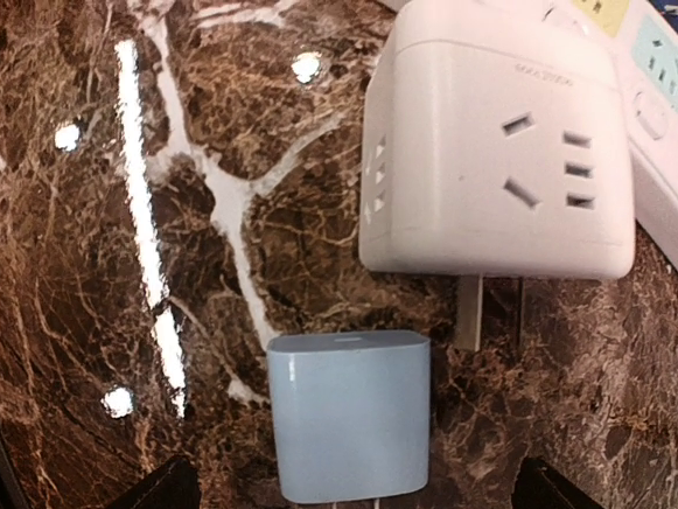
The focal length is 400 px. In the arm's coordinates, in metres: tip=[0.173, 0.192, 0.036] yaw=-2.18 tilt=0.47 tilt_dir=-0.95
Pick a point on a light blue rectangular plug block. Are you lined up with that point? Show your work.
Light blue rectangular plug block: pixel (350, 391)
Going straight down, the gripper lands at: (358, 484)
Gap right in the image ~ -0.001 m
Gap up in the image ~ 0.026 m
Image right, in the arm's axes = (cos(yaw), sin(yaw)) = (cos(-2.18), sin(-2.18)) = (-0.572, -0.820)
Image up, in the arm's axes = (-sin(yaw), cos(yaw)) = (0.820, -0.572)
Move = gap right * image right + gap up * image up = -0.001 * (-0.572, -0.820) + 0.026 * (0.820, -0.572) = (0.022, -0.014) m
New position = tip + move = (0.173, 0.192) + (0.022, -0.014) = (0.195, 0.178) m
Length of the move = sqrt(0.022**2 + (-0.014)**2) = 0.026 m
Lined up (within 0.02 m)? 0.026 >= 0.02, so no
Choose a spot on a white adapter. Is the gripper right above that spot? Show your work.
White adapter: pixel (498, 169)
Going straight down, the gripper lands at: (358, 484)
Gap right in the image ~ 0.021 m
Gap up in the image ~ 0.072 m
Image right, in the arm's axes = (cos(yaw), sin(yaw)) = (cos(-2.18), sin(-2.18)) = (-0.572, -0.820)
Image up, in the arm's axes = (-sin(yaw), cos(yaw)) = (0.820, -0.572)
Move = gap right * image right + gap up * image up = 0.021 * (-0.572, -0.820) + 0.072 * (0.820, -0.572) = (0.047, -0.058) m
New position = tip + move = (0.173, 0.192) + (0.047, -0.058) = (0.220, 0.134) m
Length of the move = sqrt(0.047**2 + (-0.058)**2) = 0.075 m
Lined up (within 0.02 m)? 0.075 >= 0.02, so no
